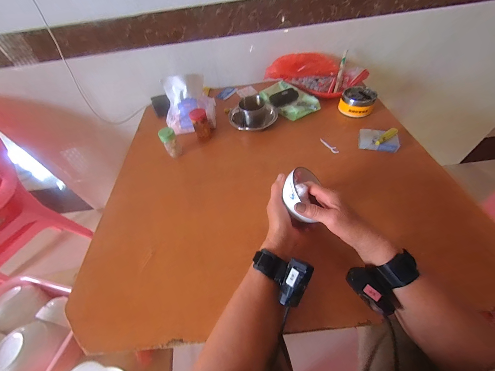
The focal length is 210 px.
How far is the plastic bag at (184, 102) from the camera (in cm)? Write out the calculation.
Edges: (187, 74), (187, 133)
Actual size ≈ 18.6 cm
Apparent size = 133 - 74 = 59 px
Distance = focal length × actual size / apparent size = 210 × 18.6 / 59 = 66.2 cm
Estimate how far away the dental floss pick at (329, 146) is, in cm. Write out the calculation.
Edges: (321, 138), (337, 153)
Actual size ≈ 6.5 cm
Apparent size = √((337 - 321)² + (153 - 138)²) = 22 px
Distance = focal length × actual size / apparent size = 210 × 6.5 / 22 = 62.0 cm
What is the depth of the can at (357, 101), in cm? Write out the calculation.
Edges: (339, 101), (375, 101)
Actual size ≈ 11.8 cm
Apparent size = 375 - 339 = 36 px
Distance = focal length × actual size / apparent size = 210 × 11.8 / 36 = 68.8 cm
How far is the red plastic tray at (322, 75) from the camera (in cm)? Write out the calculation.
Edges: (264, 78), (368, 72)
Actual size ≈ 37.1 cm
Apparent size = √((368 - 264)² + (78 - 72)²) = 104 px
Distance = focal length × actual size / apparent size = 210 × 37.1 / 104 = 74.9 cm
